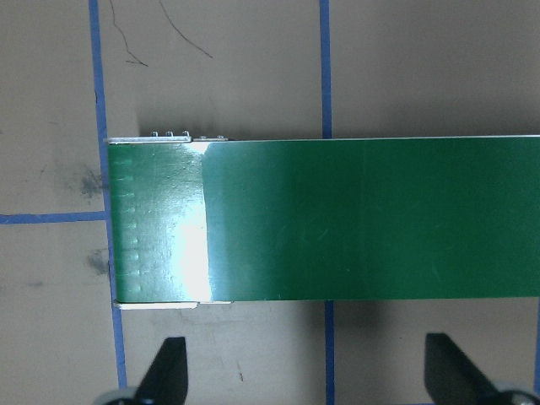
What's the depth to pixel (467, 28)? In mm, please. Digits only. 412
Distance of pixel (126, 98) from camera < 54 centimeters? Yes.
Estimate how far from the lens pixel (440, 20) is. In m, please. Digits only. 0.411
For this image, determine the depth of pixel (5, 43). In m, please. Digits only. 0.414
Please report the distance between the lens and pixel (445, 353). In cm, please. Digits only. 12.8
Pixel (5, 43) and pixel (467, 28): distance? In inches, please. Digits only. 19.4
